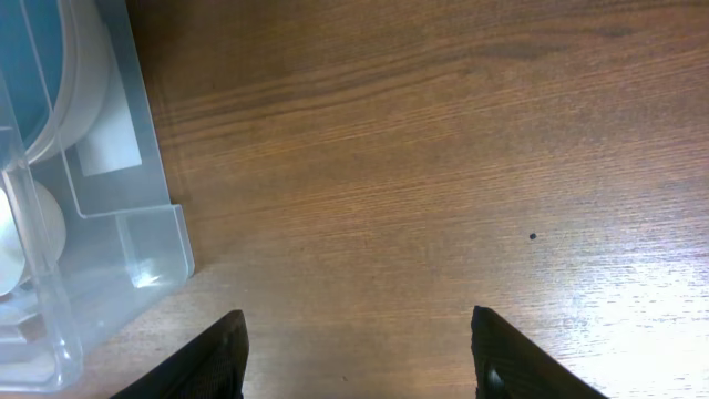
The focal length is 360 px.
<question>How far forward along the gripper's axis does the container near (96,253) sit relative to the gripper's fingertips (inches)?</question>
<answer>Close to 7.8 in.</answer>
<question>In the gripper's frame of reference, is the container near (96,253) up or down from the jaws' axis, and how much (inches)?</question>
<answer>Shift 4.2 in down.</answer>
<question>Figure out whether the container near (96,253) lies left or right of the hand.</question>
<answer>Left, judging by the image.</answer>
